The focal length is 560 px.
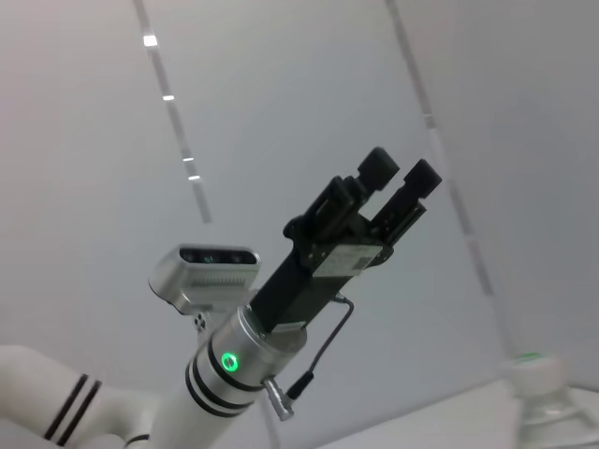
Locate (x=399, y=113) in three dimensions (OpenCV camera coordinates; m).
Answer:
(0.156, -0.188, 0.951)

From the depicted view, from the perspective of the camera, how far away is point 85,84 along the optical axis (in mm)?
843

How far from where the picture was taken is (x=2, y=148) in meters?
0.81

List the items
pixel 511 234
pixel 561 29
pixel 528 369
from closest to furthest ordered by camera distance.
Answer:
1. pixel 528 369
2. pixel 561 29
3. pixel 511 234

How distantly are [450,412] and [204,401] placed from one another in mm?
553

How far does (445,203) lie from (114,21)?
1.954 feet

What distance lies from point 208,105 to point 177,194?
14.8 centimetres

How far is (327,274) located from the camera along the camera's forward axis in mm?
365

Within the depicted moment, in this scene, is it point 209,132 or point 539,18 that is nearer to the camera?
point 539,18

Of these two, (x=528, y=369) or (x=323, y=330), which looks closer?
(x=528, y=369)

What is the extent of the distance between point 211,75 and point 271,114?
111 mm

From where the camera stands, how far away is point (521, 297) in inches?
33.66

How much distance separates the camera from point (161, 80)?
0.87m

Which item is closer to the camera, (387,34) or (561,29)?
(561,29)

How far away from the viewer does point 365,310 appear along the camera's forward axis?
90.3 cm

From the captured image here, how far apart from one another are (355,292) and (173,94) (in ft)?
1.37

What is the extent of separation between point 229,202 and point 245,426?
0.34 metres

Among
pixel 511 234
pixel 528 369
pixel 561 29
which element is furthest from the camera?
pixel 511 234

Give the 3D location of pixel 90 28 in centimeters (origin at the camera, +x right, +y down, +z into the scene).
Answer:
(-32.2, -29.6, 85.6)

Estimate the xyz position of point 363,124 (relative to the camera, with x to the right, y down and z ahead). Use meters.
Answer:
(0.095, -0.167, 0.935)

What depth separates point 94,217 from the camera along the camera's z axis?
32.53 inches

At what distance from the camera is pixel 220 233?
0.86 meters

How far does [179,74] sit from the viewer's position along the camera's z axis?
876mm
